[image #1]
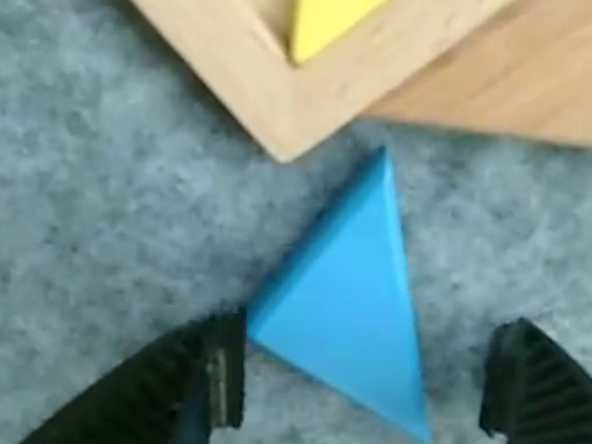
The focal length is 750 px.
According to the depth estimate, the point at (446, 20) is 9 cm from the camera.
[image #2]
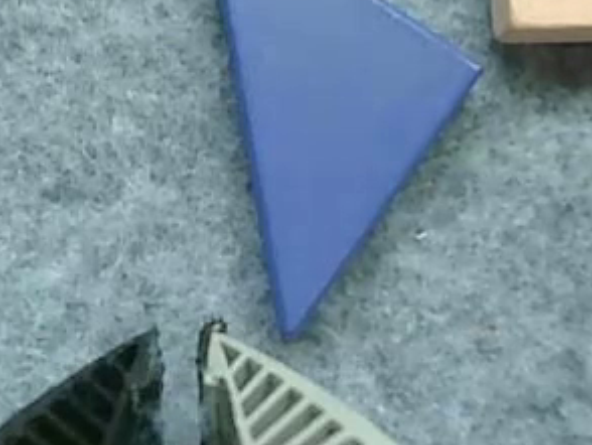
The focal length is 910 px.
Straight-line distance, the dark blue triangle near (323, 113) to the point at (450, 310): 3 cm.
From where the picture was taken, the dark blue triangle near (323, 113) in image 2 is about 13 cm away.
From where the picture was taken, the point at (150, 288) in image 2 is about 13 cm away.
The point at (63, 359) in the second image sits 13 cm from the camera.
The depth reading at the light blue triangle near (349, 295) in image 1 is 10 cm.
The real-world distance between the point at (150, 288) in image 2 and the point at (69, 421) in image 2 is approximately 3 cm.
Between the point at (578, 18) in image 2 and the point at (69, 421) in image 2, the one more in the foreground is the point at (69, 421) in image 2.
